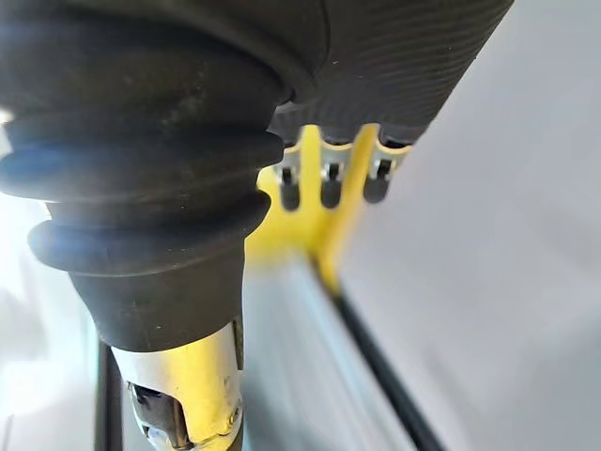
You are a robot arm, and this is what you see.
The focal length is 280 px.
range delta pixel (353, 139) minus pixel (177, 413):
4.0 centimetres
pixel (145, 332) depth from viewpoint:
7.3 centimetres
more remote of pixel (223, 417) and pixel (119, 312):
Pixel (223, 417)
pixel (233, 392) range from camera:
9.7 centimetres
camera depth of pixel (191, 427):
9.0 centimetres
